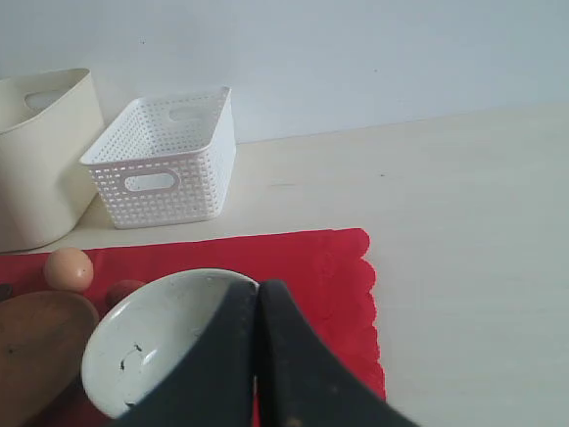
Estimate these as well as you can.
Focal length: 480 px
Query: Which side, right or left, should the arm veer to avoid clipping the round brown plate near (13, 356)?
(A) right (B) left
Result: (A) right
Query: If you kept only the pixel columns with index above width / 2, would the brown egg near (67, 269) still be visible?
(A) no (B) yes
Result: (A) no
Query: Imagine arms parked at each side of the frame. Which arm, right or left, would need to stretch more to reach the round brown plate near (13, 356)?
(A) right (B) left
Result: (A) right
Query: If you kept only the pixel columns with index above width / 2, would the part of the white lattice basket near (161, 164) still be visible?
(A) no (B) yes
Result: (A) no
